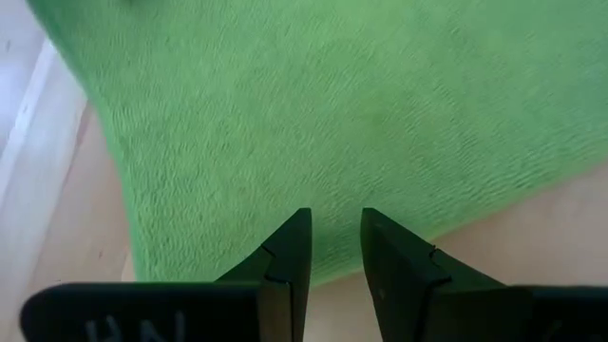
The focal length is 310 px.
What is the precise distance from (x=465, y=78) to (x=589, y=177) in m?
0.054

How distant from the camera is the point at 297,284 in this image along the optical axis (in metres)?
0.075

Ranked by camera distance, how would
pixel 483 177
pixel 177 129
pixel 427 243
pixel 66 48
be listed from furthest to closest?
pixel 66 48 → pixel 177 129 → pixel 483 177 → pixel 427 243

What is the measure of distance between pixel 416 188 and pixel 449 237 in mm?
21

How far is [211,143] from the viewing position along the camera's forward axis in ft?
0.445

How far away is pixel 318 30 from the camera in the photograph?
135 mm

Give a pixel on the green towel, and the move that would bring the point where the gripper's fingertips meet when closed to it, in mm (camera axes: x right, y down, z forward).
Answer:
(332, 114), offset (1, -44, 18)

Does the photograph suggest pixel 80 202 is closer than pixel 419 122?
No

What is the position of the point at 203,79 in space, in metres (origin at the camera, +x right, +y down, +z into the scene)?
(-0.048, -0.044, 0.143)

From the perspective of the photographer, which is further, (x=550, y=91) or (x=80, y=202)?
(x=80, y=202)

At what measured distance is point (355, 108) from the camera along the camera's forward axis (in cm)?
12.6

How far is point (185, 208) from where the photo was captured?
0.433 ft

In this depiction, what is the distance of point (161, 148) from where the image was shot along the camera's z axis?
0.140 metres

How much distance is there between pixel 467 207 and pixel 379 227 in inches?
1.72

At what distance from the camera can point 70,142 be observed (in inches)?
6.05

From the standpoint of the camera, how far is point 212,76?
0.466 ft

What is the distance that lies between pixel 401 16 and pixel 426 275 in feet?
0.359

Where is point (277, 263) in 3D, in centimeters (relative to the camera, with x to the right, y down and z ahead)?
(-0.6, 2.0, 6.7)
